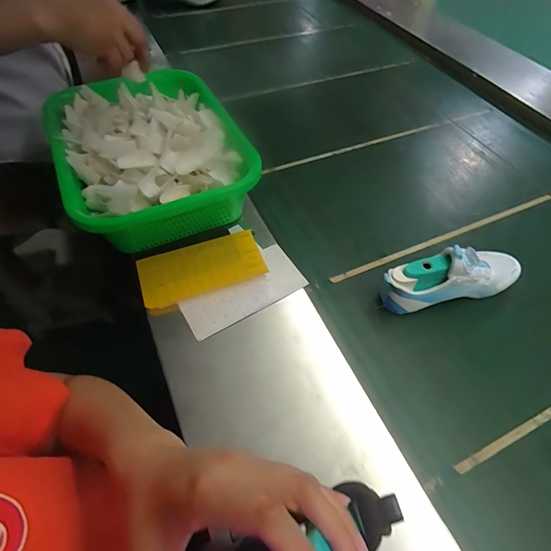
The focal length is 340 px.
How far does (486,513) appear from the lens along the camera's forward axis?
42.6 cm

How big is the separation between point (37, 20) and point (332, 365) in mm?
588

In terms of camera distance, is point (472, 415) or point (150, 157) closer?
point (472, 415)

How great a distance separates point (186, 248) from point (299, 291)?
8.00 inches

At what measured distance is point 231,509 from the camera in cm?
16.7

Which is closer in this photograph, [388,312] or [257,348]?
[257,348]

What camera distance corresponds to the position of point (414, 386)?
1.664ft

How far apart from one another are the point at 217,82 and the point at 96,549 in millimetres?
1334

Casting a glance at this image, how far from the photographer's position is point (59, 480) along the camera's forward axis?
0.970 feet

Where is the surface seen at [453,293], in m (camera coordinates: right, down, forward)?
(0.275, 0.027, 0.527)

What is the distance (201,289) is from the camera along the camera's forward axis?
1.740 ft

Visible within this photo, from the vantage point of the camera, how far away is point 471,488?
43.8 centimetres

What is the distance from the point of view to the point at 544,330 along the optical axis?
1.777 ft

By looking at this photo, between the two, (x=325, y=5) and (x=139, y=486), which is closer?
(x=139, y=486)

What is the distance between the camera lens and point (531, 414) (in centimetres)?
46.8

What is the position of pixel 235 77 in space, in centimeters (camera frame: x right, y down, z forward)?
(-14.7, -72.9, 125.4)

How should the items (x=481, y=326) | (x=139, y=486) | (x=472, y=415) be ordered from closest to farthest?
1. (x=139, y=486)
2. (x=472, y=415)
3. (x=481, y=326)

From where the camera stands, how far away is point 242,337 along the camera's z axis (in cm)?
49.5

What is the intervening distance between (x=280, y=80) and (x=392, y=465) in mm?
1388

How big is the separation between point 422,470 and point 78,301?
1195 millimetres

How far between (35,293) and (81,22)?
3.020ft

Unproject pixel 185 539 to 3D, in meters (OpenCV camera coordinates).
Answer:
(-0.048, 0.140, 0.181)

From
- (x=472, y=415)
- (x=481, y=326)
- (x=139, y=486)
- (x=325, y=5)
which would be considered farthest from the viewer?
(x=325, y=5)
